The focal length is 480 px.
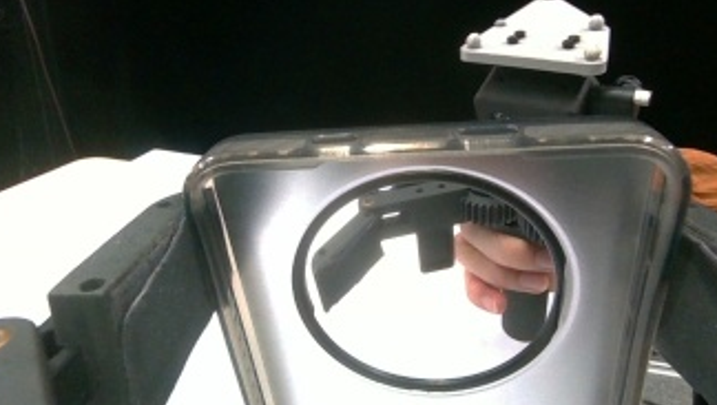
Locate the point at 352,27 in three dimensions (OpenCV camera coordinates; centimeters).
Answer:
(-1.3, -43.4, 117.2)

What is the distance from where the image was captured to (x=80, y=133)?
4.761 feet

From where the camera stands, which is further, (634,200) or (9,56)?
(9,56)

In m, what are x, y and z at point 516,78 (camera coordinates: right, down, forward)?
(0.065, -0.051, 0.192)

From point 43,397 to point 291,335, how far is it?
0.040m

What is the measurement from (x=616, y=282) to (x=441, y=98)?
1148 mm

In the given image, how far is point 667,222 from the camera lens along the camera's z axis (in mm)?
71

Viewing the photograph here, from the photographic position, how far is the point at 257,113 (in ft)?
4.422

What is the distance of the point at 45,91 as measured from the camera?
1.328 meters

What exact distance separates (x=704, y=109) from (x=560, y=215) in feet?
3.998

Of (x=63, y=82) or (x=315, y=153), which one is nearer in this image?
(x=315, y=153)

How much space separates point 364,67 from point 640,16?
0.630 meters

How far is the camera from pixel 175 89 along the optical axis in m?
1.386

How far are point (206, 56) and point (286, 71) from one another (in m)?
0.239

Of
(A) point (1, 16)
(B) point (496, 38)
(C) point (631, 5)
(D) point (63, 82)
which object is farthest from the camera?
(D) point (63, 82)

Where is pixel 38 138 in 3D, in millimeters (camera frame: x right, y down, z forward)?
(-893, -180, 1352)

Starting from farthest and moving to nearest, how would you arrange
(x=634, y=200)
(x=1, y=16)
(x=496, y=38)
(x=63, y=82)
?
(x=63, y=82) > (x=1, y=16) > (x=496, y=38) > (x=634, y=200)

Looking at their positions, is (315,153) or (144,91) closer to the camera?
(315,153)

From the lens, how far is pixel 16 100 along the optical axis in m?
1.271

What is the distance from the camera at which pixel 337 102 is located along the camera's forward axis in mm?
1269

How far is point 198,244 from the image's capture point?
0.274ft

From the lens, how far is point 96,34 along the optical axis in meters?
1.421
